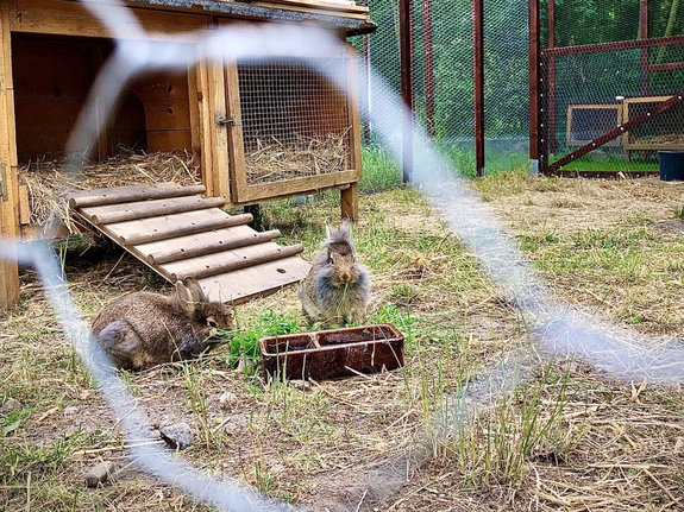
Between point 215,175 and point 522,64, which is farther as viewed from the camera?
point 522,64

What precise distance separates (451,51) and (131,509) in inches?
359

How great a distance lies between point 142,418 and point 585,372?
154cm

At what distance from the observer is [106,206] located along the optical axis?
4623mm

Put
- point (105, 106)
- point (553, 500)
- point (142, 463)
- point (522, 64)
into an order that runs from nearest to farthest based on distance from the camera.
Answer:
1. point (553, 500)
2. point (142, 463)
3. point (105, 106)
4. point (522, 64)

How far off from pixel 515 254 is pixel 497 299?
1.08 metres

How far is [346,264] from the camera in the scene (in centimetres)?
334

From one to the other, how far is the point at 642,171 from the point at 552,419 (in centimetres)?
787

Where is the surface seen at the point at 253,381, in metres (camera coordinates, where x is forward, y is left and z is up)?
(2.91, 0.32, -0.45)

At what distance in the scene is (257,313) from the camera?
3942mm

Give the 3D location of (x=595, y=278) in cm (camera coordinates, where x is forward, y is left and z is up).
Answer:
(424, -134, -12)

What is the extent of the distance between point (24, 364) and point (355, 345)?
134 cm

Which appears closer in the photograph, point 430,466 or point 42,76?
point 430,466

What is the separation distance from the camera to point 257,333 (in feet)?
10.5

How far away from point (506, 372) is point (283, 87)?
3948 mm

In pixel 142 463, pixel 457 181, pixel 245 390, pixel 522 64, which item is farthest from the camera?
pixel 522 64

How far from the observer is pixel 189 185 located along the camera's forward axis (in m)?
5.27

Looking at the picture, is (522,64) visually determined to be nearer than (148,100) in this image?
No

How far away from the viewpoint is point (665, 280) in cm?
406

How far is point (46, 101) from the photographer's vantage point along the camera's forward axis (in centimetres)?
601

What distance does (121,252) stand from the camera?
5620mm

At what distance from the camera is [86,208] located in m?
4.52

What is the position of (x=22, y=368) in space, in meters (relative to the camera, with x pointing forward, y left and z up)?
(3.18, 1.25, -0.44)
